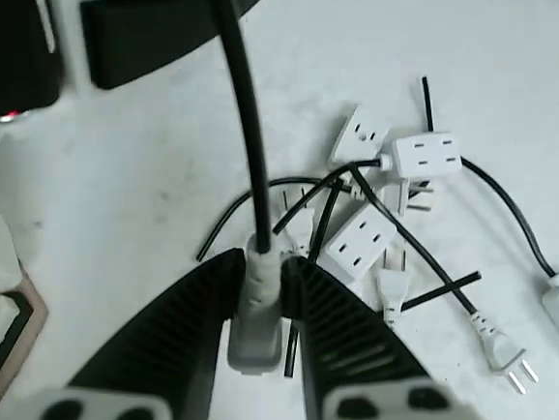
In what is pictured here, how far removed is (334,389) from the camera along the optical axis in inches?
3.22

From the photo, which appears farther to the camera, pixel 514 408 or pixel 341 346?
pixel 514 408

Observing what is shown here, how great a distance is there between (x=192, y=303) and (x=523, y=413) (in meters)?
0.256

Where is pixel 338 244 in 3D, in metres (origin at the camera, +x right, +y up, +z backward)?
(0.037, -0.022, -0.277)

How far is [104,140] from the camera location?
0.981 feet

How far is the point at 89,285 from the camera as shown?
0.863ft

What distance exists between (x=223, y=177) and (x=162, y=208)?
46 mm

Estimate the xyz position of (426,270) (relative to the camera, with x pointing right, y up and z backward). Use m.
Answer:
(0.099, -0.040, -0.298)

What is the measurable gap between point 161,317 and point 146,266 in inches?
7.00

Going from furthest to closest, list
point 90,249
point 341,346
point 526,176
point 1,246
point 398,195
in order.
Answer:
point 526,176, point 398,195, point 90,249, point 1,246, point 341,346

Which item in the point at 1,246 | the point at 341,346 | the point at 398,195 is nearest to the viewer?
the point at 341,346

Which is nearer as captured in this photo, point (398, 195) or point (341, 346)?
point (341, 346)

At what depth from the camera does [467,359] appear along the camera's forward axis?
0.279 m

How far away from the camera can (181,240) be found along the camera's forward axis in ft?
0.921

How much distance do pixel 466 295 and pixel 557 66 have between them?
0.236 m

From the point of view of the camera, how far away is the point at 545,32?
40.1 centimetres

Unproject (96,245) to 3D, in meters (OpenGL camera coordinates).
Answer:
(-0.114, -0.022, -0.272)

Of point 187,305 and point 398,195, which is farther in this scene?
point 398,195

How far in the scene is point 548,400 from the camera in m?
0.276

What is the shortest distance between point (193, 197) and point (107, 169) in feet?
0.197

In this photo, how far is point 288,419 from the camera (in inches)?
9.91

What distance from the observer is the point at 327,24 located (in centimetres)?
37.3

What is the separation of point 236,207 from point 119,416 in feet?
0.737
